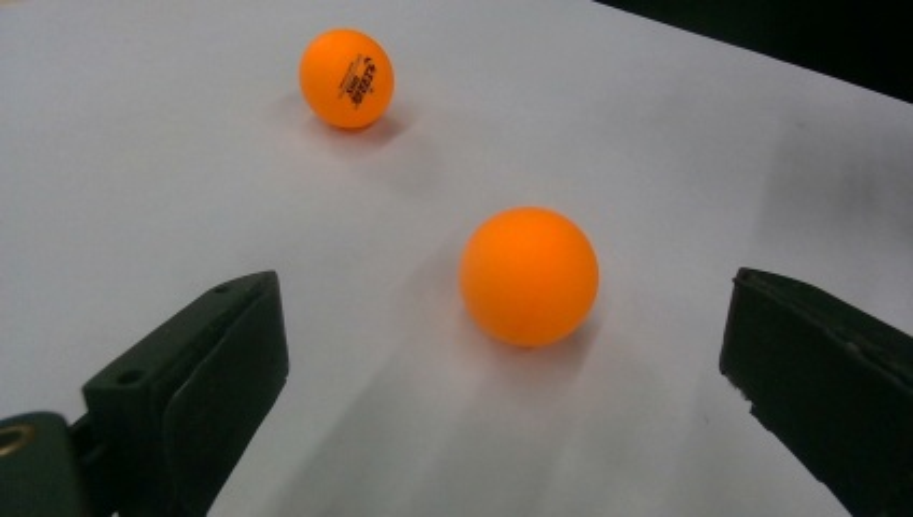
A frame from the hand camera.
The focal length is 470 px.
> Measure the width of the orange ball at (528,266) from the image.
38mm
